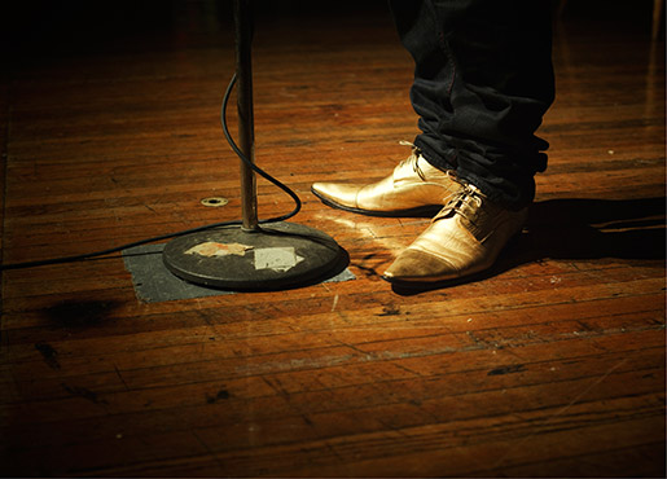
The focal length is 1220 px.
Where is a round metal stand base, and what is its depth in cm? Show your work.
Location: (255, 258)
Endpoints: (162, 259), (347, 256)
Size in the image = √((347 − 162)² + (259 − 256)²) = 185 px
Real size ≈ 25.4 cm
Depth = focal length × real size ÷ size in the image = 1220 × 25.4 ÷ 185 = 167.5 cm
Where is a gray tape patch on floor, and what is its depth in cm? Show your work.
Location: (167, 282)
Endpoints: (126, 267), (354, 277)
Size in the image = √((354 − 126)² + (277 − 267)²) = 228 px
Real size ≈ 31.0 cm
Depth = focal length × real size ÷ size in the image = 1220 × 31.0 ÷ 228 = 165.9 cm
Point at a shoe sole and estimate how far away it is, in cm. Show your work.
Location: (384, 214)
Endpoints: (312, 193), (437, 212)
Size in the image = √((437 − 312)² + (212 − 193)²) = 126 px
Real size ≈ 19.3 cm
Depth = focal length × real size ÷ size in the image = 1220 × 19.3 ÷ 126 = 186.9 cm
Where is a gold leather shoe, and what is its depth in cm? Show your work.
Location: (457, 240)
Endpoints: (387, 280), (527, 209)
Size in the image = √((527 − 387)² + (280 − 209)²) = 157 px
Real size ≈ 21.7 cm
Depth = focal length × real size ÷ size in the image = 1220 × 21.7 ÷ 157 = 168.6 cm
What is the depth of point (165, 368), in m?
1.45
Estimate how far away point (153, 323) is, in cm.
154.6
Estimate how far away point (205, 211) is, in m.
1.89
